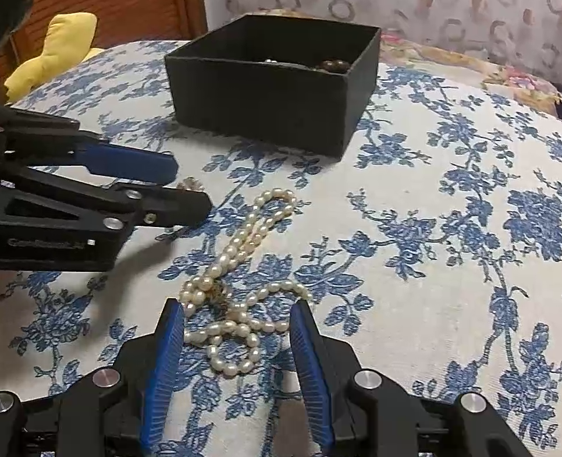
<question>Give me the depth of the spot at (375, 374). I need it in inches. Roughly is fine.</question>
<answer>About 3 inches.</answer>
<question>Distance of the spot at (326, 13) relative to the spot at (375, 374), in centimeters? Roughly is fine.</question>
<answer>About 222 centimeters.</answer>
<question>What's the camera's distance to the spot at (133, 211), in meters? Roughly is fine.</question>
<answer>About 0.13 meters.</answer>
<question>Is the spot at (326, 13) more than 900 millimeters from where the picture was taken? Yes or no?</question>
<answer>Yes.</answer>
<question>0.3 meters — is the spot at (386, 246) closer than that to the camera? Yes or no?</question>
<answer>Yes.</answer>
